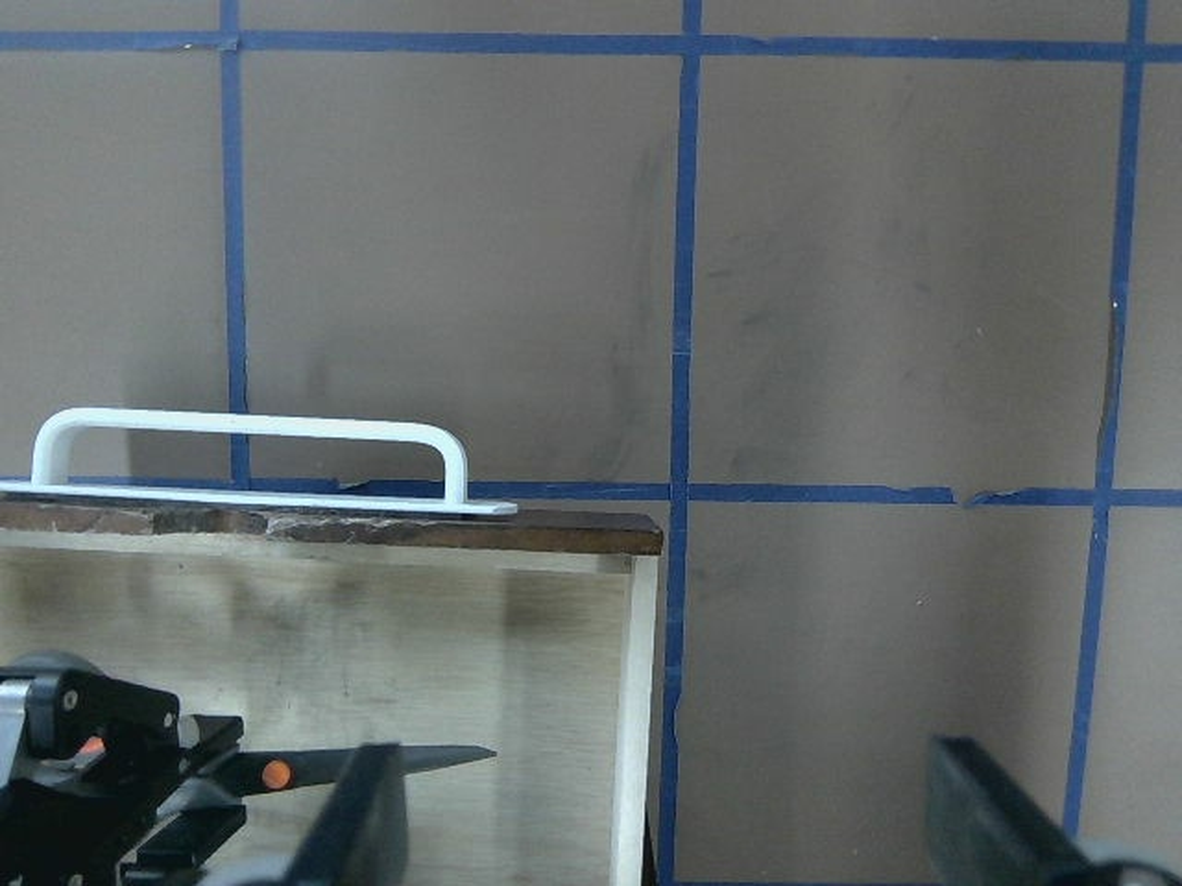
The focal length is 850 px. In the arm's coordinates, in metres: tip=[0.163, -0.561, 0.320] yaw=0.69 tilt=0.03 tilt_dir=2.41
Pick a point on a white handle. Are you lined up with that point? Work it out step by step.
White handle: at (56, 438)
Where the gripper would land: (630, 571)
Error right in the image ≈ -0.222 m
Error up in the image ≈ 0.053 m
Image right, in the arm's axes = (cos(yaw), sin(yaw)) = (cos(0.69), sin(0.69)) = (0.771, 0.637)
Image up, in the arm's axes = (-sin(yaw), cos(yaw)) = (-0.637, 0.771)
Move = error right × image right + error up × image up = -0.222 × (0.771, 0.637) + 0.053 × (-0.637, 0.771) = (-0.205, -0.101) m
New position = tip + move = (0.163, -0.561) + (-0.205, -0.101) = (-0.042, -0.662) m
Length of the move = √((-0.205)² + (-0.101)²) = 0.229 m
Lined up (within 0.02 m)? 0.229 ≥ 0.02, so no
